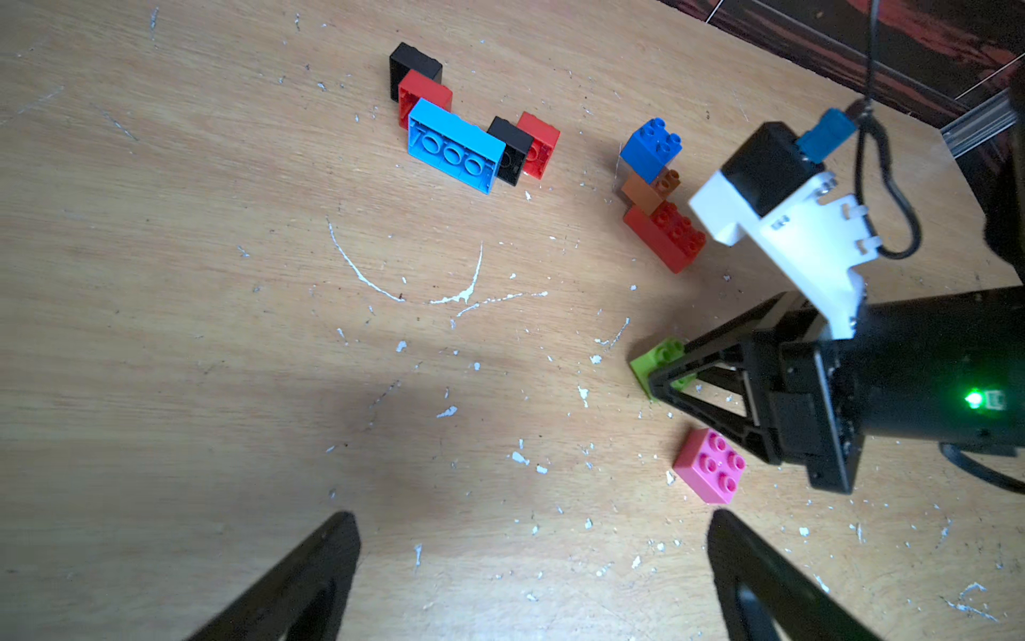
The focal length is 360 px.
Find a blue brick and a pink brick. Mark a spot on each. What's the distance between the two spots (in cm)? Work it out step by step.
Blue brick: pixel (450, 143), depth: about 24.8 cm
Pink brick: pixel (710, 466), depth: about 22.8 cm
Gap across the image: about 26.3 cm
Depth gap = 24.8 - 22.8 = 2.0 cm
Straight-line distance = sqrt(gap across the image^2 + depth gap^2) = sqrt(26.3^2 + 2.0^2) = 26.4 cm
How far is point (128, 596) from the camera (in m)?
0.146
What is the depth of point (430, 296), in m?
0.230
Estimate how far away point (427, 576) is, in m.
0.179
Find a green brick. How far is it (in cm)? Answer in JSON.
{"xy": [660, 352], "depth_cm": 24.1}
